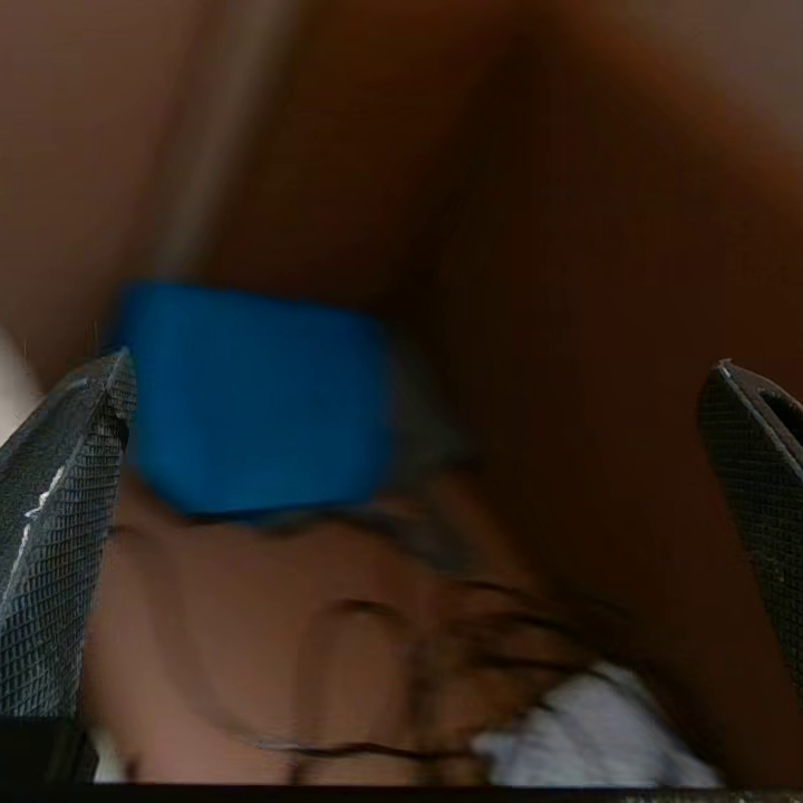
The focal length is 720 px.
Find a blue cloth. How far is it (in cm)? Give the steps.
Location: (252, 396)
Edge pixels: (242, 518), (265, 297)
Apparent span = √((265 − 242)² + (518 − 297)²) = 222 px
Physical span ≈ 22.9 cm
Depth = focal length × physical span / apparent span = 720 × 22.9 / 222 = 74.3 cm
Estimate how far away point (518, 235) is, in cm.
71.4
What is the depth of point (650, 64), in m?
0.581
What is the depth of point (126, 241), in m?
0.734
